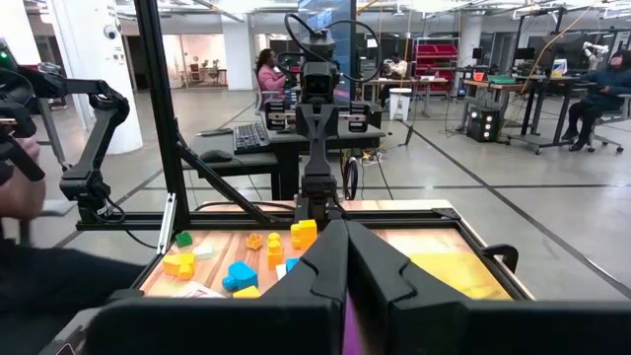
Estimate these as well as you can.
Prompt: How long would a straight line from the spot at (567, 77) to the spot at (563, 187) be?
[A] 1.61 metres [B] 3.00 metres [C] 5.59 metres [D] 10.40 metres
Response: [A]

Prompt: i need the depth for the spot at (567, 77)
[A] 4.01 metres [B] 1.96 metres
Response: [A]

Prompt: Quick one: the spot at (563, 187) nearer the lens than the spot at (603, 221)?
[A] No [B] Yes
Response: [A]

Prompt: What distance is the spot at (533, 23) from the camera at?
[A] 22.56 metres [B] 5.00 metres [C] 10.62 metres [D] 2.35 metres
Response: [B]

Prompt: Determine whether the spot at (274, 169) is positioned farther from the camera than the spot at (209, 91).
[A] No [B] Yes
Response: [A]

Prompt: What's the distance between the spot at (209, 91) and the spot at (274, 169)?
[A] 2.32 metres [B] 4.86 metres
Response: [B]

